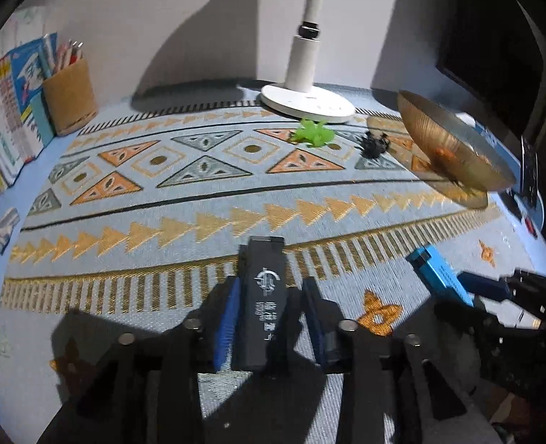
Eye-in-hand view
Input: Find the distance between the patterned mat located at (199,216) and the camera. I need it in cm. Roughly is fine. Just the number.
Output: 16
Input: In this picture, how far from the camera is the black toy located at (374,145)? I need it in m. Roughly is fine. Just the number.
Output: 0.24
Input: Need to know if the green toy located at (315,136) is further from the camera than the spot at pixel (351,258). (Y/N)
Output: Y
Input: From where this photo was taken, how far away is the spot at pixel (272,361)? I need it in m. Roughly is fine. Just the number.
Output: 0.09
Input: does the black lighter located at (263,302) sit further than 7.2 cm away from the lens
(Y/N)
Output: Y
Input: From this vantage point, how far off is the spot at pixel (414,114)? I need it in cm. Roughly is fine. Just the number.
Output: 24
